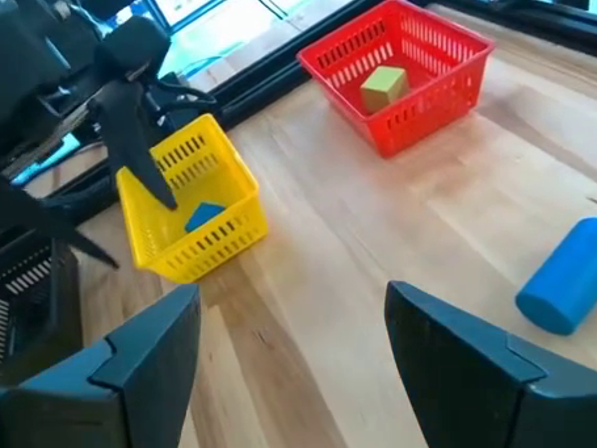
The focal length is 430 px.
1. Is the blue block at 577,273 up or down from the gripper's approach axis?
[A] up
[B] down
[B]
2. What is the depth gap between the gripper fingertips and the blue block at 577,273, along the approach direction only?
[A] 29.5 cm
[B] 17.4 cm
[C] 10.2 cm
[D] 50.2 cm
[C]
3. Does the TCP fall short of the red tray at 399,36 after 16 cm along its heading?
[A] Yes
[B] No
[A]
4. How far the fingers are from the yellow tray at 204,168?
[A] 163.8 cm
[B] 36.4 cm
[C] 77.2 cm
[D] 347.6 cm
[B]
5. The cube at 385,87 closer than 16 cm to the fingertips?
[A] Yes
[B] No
[B]
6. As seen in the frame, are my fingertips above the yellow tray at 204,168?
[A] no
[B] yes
[A]
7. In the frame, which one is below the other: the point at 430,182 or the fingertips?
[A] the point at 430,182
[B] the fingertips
[B]
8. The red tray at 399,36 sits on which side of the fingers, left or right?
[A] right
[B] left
[A]
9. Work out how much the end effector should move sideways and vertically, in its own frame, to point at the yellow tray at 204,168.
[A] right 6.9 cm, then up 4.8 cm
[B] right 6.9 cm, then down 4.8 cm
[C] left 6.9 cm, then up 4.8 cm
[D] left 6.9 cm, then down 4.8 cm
[D]
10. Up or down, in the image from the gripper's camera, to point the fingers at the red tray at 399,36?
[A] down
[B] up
[B]
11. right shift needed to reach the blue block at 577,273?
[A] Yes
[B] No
[A]
